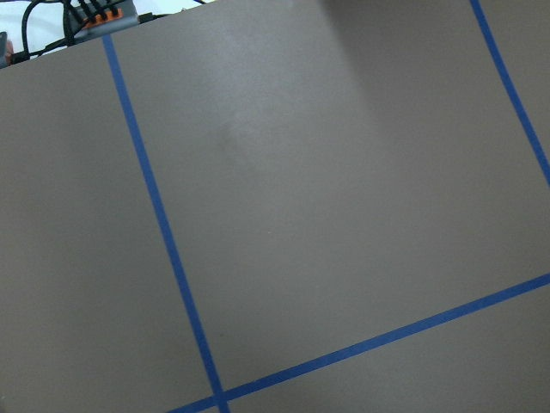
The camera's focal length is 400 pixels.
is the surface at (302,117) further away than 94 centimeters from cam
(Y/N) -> N.
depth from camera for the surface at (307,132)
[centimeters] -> Depth: 42.0 centimeters.
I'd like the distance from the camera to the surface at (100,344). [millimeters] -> Approximately 392 millimeters.
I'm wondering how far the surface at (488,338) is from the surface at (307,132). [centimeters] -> About 27.7 centimeters apart.
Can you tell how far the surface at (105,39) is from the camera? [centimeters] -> Looks like 43.2 centimeters.
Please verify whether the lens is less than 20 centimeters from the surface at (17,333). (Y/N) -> N.
